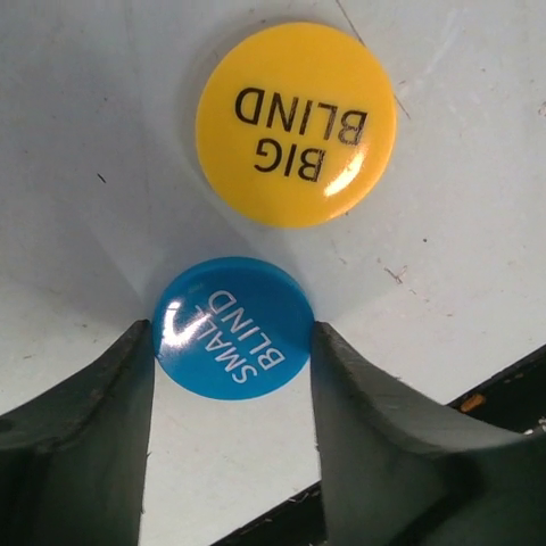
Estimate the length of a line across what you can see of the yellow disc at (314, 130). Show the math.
Physical span ≈ 4.9 cm
Edge pixels: (202, 93), (389, 156)
Span in pixels = √((389 - 202)² + (156 - 93)²) = 197 px
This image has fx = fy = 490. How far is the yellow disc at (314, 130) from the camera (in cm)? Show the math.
Depth = focal length × physical span / span in pixels = 490 × 4.9 / 197 = 12.2 cm
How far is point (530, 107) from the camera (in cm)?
12.5
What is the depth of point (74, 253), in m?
0.139
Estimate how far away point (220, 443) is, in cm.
17.7
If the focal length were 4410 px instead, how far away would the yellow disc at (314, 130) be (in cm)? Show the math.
Depth = focal length × physical span / span in pixels = 4410 × 4.9 / 197 = 109.7 cm
